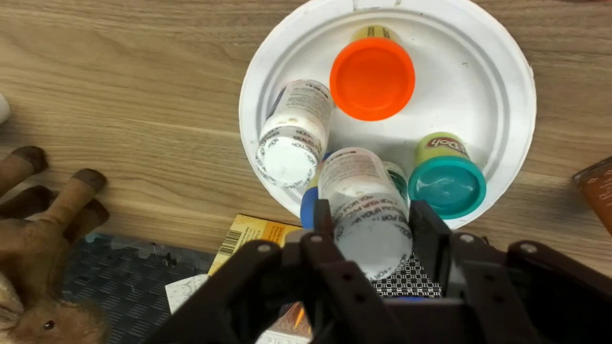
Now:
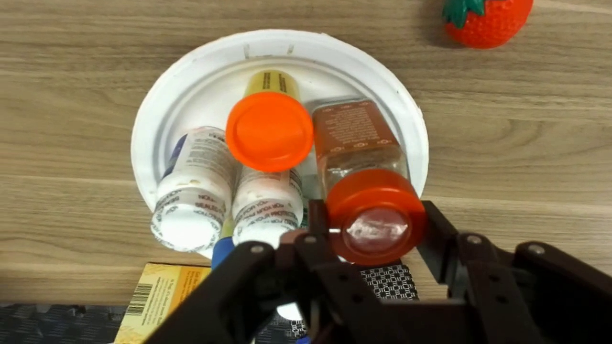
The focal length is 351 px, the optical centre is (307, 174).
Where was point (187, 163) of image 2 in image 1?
[286, 106]
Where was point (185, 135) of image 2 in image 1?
[285, 87]
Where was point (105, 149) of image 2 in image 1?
[216, 101]
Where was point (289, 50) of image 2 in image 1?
[397, 1]
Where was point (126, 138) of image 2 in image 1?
[236, 91]
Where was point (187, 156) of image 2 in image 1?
[286, 101]
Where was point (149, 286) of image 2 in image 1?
[239, 233]
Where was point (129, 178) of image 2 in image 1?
[233, 130]
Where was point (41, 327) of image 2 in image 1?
[141, 270]
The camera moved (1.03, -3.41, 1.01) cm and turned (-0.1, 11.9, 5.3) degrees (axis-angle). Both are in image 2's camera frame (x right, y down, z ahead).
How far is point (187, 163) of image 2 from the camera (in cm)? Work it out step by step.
In image 1: (286, 106)
Lens distortion: small
With the camera's turn undone = (286, 106) rotated by (0.1, -11.9, -5.3) degrees = (204, 109)
Parallax in y = 109 - 163 = -54 px
Pixels from centre = 109 - 174 = -65 px
Depth = (focal length × move down - pixels from centre × move ahead) / parallax = (351 × (-3.41) - (-65) × 1.01) / (-54) = (-1196.91 - (-65.65)) / (-54) = -1131.26 / (-54) = 20.9 cm
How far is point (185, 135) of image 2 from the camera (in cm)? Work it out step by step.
In image 1: (285, 87)
Lens distortion: small
With the camera's turn undone = (285, 87) rotated by (0.1, -11.9, -5.3) degrees = (201, 89)
Parallax in y = 89 - 135 = -46 px
Pixels from centre = 89 - 174 = -85 px
Depth = (focal length × move down - pixels from centre × move ahead) / parallax = (351 × (-3.41) - (-85) × 1.01) / (-46) = (-1196.91 - (-85.85)) / (-46) = -1111.06 / (-46) = 24.2 cm
